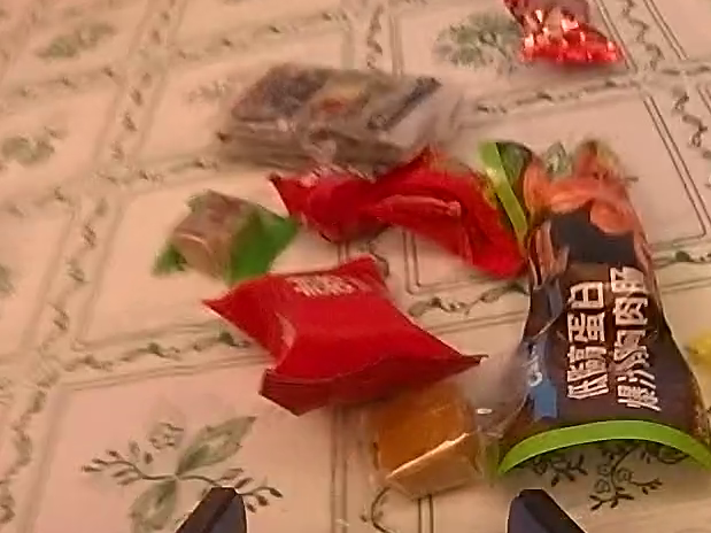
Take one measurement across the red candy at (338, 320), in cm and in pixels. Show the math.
Physical size: about 3.3 cm
Opposite edges: (324, 270), (362, 403)
Size in pixels = sqrt((362 - 324)^2 + (403 - 270)^2) = 138 px
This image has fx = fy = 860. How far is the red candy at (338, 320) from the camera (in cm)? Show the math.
Depth = focal length * physical size / size in pixels = 860 * 3.3 / 138 = 20.6 cm
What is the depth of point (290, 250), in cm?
25.5
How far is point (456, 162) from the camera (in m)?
0.237
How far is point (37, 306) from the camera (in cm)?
26.5
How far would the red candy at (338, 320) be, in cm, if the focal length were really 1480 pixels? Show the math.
Depth = focal length * physical size / size in pixels = 1480 * 3.3 / 138 = 35.4 cm
